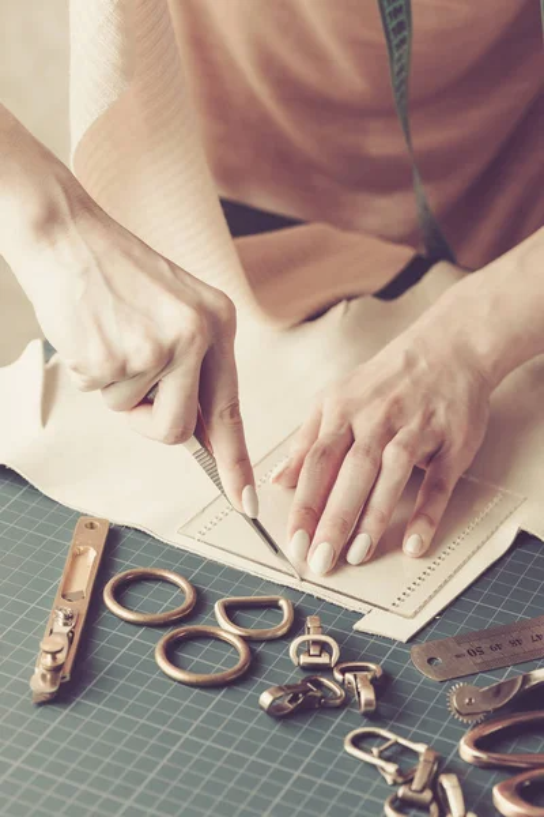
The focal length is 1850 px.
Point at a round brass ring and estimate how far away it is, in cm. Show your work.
Position in the image: (201, 676)
Edge pixels: (155, 652), (250, 659)
Span in pixels = √((250 - 155)² + (659 - 652)²) = 95 px
Actual span ≈ 4.7 cm
Distance from the camera = focal length × actual span / span in pixels = 1850 × 4.7 / 95 = 91.5 cm
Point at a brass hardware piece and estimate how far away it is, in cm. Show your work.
Position in the image: (68, 609)
Edge pixels: (41, 703), (95, 519)
Span in pixels = √((95 - 41)² + (703 - 519)²) = 192 px
Actual span ≈ 9.7 cm
Distance from the camera = focal length × actual span / span in pixels = 1850 × 9.7 / 192 = 93.5 cm
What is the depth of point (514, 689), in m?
0.879
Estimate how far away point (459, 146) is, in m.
1.229
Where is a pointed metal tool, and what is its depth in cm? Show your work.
Position in the image: (212, 474)
Edge pixels: (154, 386), (298, 580)
Span in pixels = √((298 - 154)² + (580 - 386)²) = 242 px
Actual span ≈ 12.3 cm
Distance from the camera = focal length × actual span / span in pixels = 1850 × 12.3 / 242 = 94.0 cm
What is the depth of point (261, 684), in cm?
90.2
